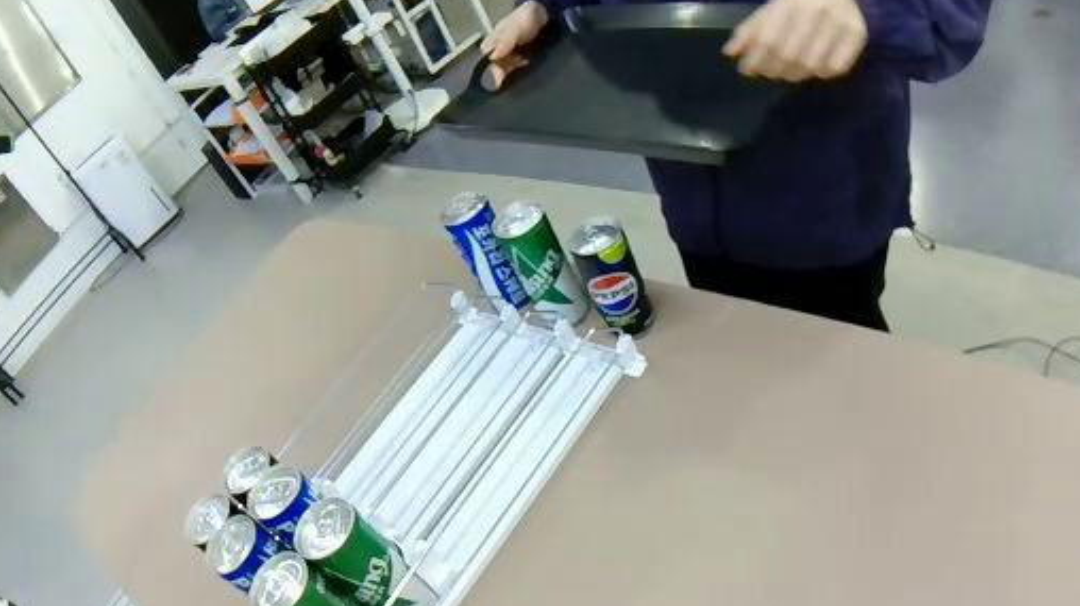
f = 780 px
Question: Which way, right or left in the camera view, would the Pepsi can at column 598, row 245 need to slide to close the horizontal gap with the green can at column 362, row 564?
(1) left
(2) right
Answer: 1

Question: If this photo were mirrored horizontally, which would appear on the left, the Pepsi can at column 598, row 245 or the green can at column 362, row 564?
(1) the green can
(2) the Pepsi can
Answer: 2

